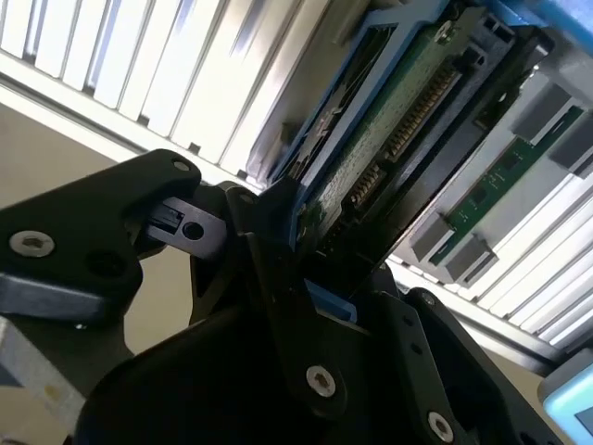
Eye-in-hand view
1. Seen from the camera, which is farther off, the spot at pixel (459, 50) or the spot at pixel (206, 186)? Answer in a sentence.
In terms of distance to the camera, between the spot at pixel (459, 50) and the spot at pixel (206, 186) the larger belongs to the spot at pixel (206, 186).
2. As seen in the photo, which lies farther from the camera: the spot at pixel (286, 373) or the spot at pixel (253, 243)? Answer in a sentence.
Between the spot at pixel (253, 243) and the spot at pixel (286, 373), the one that lies farther from the camera is the spot at pixel (253, 243).
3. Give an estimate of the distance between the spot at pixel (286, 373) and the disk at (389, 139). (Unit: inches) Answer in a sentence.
The 3D distance between the spot at pixel (286, 373) and the disk at (389, 139) comes to 2.9 in.
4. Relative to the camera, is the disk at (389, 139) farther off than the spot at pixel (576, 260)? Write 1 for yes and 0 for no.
0
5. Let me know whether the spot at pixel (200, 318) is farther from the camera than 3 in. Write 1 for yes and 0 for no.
1
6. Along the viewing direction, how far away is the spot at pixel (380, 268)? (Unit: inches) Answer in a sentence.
The camera is separated from the spot at pixel (380, 268) by 5.0 in.
